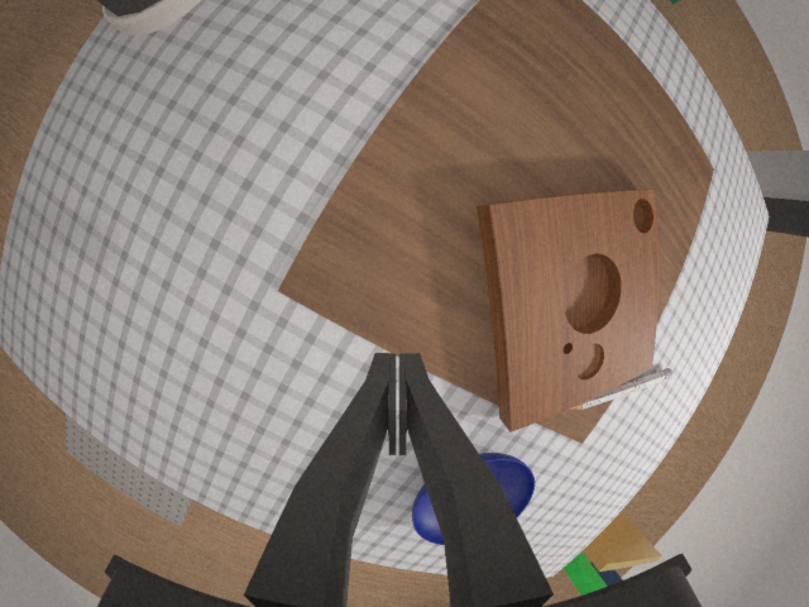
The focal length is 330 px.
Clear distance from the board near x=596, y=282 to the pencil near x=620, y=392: 5 millimeters
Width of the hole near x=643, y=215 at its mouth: 25 millimeters
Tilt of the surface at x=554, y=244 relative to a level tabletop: 0 deg
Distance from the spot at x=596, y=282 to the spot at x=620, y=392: 104 millimeters
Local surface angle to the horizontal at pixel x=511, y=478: 37 deg
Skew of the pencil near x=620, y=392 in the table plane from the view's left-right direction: 2 deg
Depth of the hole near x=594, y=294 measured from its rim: 14 millimeters
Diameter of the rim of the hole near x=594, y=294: 54 millimeters
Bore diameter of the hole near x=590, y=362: 28 millimeters
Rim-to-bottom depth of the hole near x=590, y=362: 4 millimeters
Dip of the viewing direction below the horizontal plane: 73 deg
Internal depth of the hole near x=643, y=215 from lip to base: 10 millimeters
